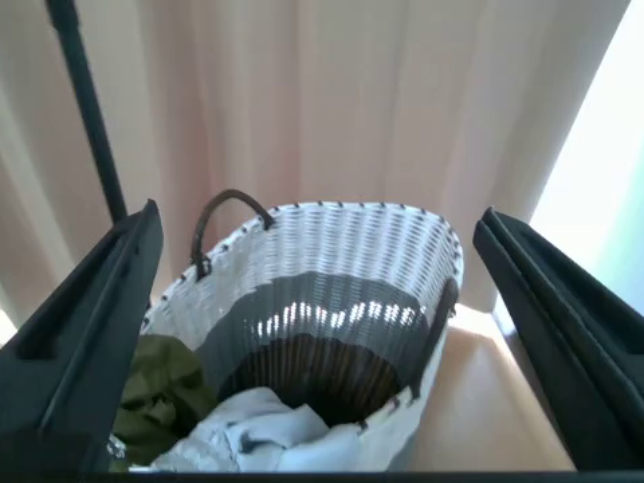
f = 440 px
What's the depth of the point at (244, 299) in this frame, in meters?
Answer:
0.678 meters
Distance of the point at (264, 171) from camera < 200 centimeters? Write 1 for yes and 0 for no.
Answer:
1
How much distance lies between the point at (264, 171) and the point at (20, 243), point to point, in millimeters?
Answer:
540 millimeters
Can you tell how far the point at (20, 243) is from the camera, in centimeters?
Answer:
86.1 centimeters
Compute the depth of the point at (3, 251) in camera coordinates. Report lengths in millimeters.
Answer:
846 millimeters
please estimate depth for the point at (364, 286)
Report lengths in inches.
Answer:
30.9 inches
